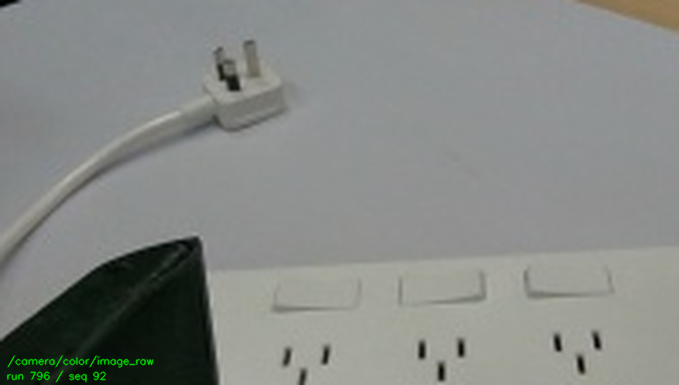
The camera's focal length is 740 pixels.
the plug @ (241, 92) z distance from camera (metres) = 0.396
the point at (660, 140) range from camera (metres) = 0.335
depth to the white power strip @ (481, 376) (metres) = 0.222
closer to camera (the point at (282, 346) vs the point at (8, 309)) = point at (282, 346)
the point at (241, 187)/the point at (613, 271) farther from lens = point at (241, 187)
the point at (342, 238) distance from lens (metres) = 0.320
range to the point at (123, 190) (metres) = 0.374
